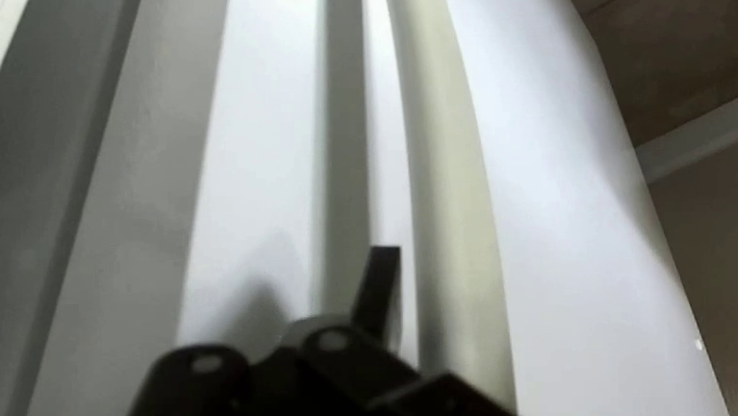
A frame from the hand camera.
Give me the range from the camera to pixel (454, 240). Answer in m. 0.168m
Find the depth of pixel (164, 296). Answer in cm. 16.5cm
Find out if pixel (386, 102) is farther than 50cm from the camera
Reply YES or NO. NO
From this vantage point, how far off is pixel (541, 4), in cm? 72.7cm
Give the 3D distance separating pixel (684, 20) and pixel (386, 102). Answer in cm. 102.7cm
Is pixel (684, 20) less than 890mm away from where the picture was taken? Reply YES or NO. NO
